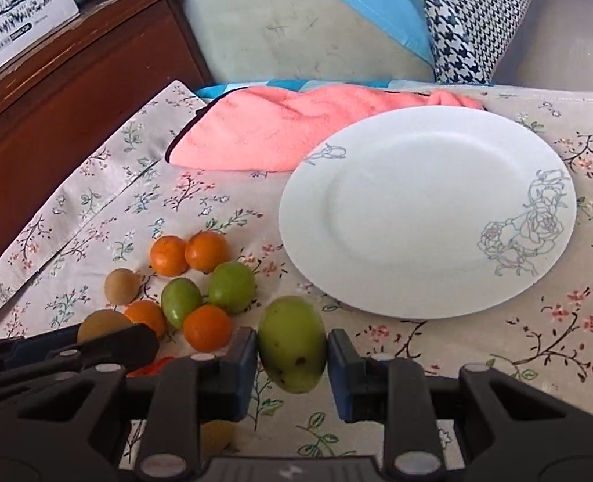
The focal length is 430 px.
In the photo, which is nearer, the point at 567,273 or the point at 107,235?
the point at 567,273

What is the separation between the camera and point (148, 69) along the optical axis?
502 millimetres

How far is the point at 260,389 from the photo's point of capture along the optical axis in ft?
0.763

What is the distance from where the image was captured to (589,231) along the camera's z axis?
0.766 feet

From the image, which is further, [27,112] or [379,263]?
[27,112]

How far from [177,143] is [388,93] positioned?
0.208 metres

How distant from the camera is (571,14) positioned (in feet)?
3.712

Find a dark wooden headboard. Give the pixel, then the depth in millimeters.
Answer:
[23, 125], 384 millimeters

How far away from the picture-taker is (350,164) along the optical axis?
1.090ft

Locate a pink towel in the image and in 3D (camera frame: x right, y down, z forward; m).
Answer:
[296, 125], at (0.000, -0.101, 0.372)

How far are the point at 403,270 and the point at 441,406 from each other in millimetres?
170

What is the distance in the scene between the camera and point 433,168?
1.010 ft

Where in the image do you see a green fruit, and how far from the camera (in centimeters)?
(294, 343), 13.2 centimeters

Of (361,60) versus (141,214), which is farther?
(361,60)

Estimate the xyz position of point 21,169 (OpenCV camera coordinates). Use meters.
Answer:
(-0.297, -0.077, 0.395)

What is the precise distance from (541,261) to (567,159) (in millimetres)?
121

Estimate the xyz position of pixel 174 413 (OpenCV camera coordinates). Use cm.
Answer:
(-2.2, 3.1, 7.1)

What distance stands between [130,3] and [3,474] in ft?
1.731

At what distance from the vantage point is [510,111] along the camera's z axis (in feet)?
1.114

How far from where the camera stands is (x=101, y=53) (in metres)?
0.439

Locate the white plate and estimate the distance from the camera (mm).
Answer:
(429,209), 283 mm
